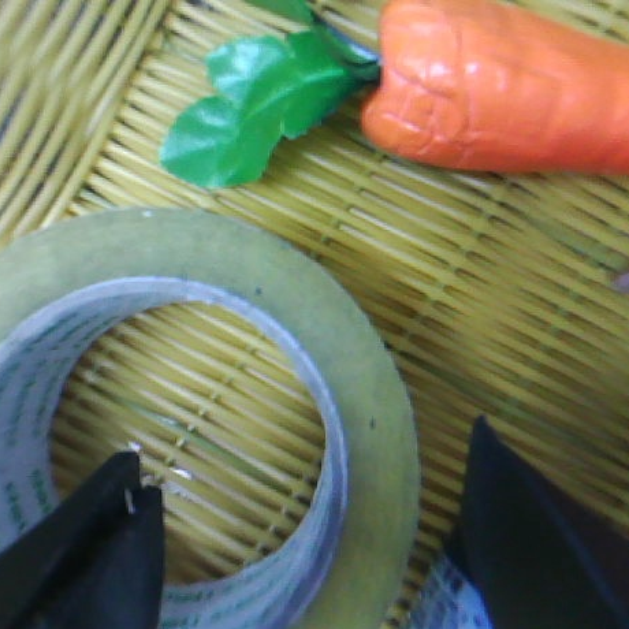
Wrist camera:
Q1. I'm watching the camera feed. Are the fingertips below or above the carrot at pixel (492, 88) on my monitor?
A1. below

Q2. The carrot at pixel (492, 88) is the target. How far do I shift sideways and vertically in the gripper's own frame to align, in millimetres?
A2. 41 mm to the right / 64 mm up

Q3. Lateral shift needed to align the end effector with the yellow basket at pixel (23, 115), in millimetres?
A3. 73 mm to the left

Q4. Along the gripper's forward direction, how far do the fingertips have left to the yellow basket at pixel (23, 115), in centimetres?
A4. 8.2 cm

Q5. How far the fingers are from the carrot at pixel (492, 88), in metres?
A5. 0.100 m

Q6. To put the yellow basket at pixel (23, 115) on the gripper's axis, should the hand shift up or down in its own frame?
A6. up

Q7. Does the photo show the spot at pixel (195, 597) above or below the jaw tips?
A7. below

